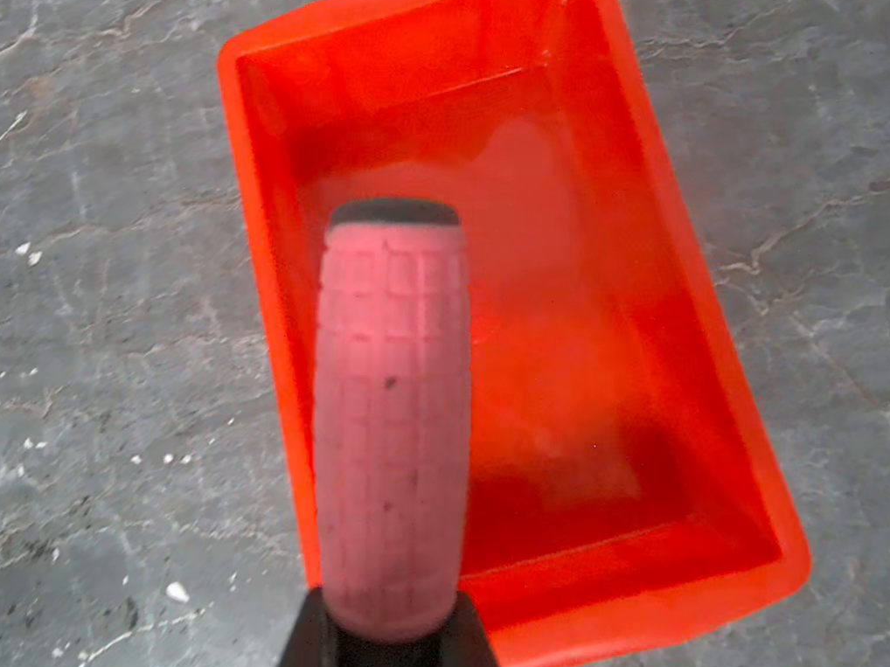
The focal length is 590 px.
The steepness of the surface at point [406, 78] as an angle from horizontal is 88 degrees.
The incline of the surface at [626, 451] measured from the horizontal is 1 degree.
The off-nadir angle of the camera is 7 degrees.
